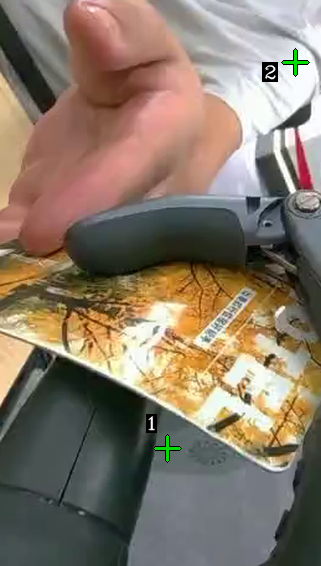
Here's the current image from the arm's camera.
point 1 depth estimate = 1412 mm
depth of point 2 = 651 mm
